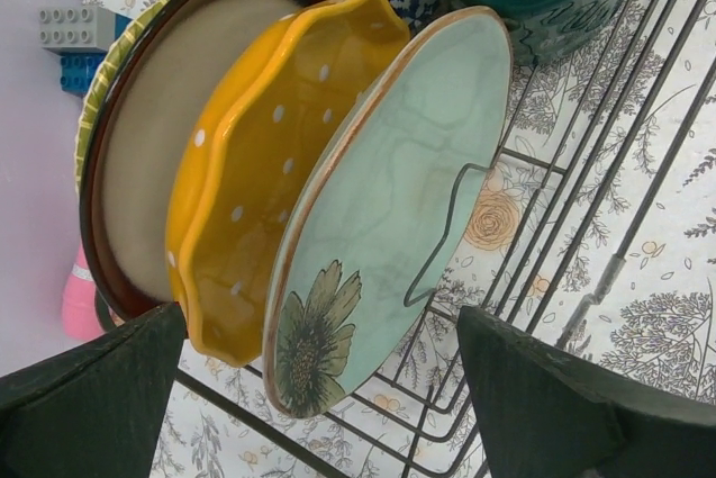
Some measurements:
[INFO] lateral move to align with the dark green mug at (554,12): right by 10cm
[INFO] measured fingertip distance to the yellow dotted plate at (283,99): 10cm
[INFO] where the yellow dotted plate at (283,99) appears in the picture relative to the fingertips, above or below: above
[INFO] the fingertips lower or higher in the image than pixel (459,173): lower
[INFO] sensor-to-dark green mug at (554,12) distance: 21cm
